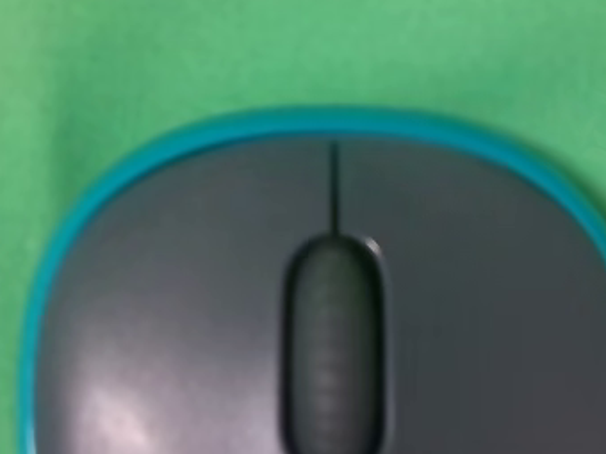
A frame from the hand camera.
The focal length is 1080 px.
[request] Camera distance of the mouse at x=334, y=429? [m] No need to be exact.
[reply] Roughly 0.10 m.
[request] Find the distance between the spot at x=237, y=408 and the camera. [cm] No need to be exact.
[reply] Roughly 10 cm.
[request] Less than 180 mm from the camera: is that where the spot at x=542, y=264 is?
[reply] Yes.
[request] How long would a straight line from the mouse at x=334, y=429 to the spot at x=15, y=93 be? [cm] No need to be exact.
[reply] Roughly 5 cm.
